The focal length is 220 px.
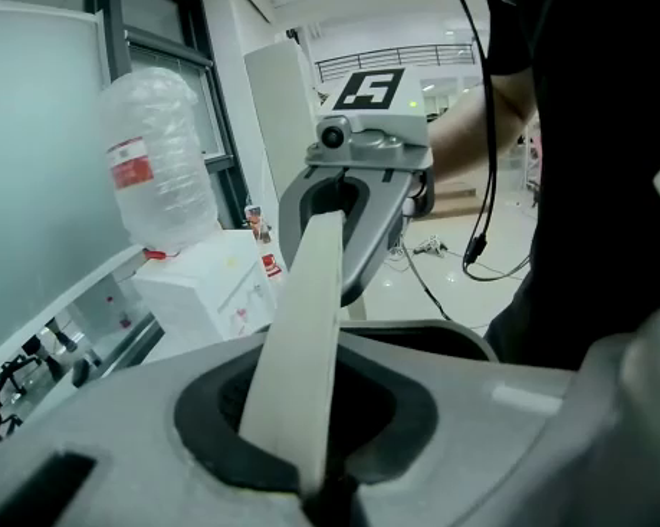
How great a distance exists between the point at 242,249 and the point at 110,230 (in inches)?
27.26

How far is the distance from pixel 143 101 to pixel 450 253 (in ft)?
6.925

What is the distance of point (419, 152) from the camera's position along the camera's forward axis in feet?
0.474

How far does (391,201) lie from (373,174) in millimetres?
34

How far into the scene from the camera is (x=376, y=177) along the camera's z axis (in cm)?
14.8

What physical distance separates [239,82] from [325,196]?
1.820 metres

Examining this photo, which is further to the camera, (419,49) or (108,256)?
(419,49)

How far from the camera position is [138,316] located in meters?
0.940

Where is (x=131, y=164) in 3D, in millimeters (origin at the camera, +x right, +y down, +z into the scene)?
(-435, -205, 325)

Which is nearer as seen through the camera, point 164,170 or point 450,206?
point 164,170

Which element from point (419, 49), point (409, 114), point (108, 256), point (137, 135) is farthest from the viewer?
point (419, 49)

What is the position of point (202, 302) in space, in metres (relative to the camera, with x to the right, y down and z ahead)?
(-0.296, 0.101, 0.460)

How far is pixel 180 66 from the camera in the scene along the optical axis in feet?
2.816

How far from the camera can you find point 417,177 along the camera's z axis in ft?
0.501

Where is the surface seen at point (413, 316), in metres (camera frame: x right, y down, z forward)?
(0.516, 0.336, 1.341)

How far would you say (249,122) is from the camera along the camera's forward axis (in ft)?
4.564

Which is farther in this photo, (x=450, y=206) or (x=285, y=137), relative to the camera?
(x=450, y=206)

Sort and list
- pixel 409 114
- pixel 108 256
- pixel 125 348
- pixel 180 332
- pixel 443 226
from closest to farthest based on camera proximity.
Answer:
pixel 409 114
pixel 180 332
pixel 108 256
pixel 125 348
pixel 443 226

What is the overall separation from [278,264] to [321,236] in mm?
1106

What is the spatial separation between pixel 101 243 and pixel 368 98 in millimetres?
1096

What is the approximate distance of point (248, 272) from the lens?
646mm

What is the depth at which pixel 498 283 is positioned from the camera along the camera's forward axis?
1.396 m

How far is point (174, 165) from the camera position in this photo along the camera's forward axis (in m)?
0.388
